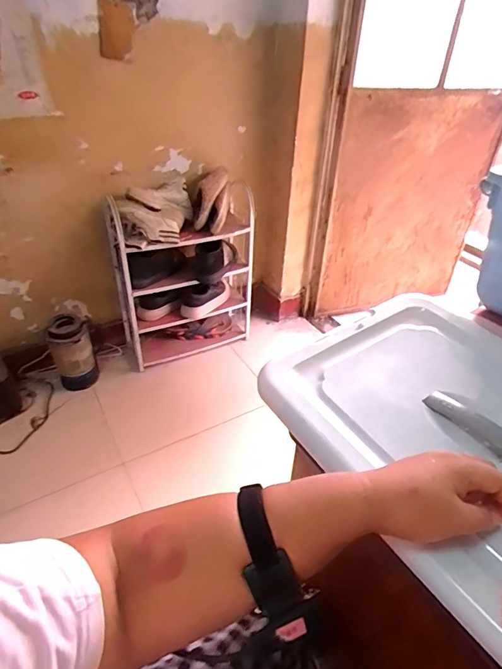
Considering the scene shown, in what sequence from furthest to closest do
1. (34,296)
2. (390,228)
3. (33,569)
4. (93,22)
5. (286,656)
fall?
(390,228), (34,296), (93,22), (286,656), (33,569)

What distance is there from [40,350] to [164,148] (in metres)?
0.83

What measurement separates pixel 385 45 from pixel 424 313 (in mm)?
1334

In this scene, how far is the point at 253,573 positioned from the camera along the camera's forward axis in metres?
0.32

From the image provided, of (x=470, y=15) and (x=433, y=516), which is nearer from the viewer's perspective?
(x=433, y=516)

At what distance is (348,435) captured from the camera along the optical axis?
487 mm

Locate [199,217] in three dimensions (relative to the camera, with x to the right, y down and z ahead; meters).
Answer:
(-0.174, -0.399, 1.402)

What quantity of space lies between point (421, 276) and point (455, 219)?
0.29 m

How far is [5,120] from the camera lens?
110.7cm

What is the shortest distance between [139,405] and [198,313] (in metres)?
0.41

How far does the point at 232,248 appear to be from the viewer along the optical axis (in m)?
1.60

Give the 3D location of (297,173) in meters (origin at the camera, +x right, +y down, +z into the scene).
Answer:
(0.178, -0.620, 1.591)

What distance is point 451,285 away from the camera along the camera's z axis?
81.91 inches

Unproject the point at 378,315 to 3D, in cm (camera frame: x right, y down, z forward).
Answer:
(18.7, -2.8, 60.6)

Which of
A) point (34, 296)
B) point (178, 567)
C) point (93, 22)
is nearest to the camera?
point (178, 567)

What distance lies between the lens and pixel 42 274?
1.41m

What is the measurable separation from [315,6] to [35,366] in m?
1.56

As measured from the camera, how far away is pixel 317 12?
139.7 cm

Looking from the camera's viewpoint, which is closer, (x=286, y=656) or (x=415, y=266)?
(x=286, y=656)

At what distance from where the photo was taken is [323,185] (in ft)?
5.33

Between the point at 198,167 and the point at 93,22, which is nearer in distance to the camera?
the point at 93,22

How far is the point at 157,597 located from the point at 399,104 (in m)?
1.69

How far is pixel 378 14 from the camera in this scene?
4.618 feet
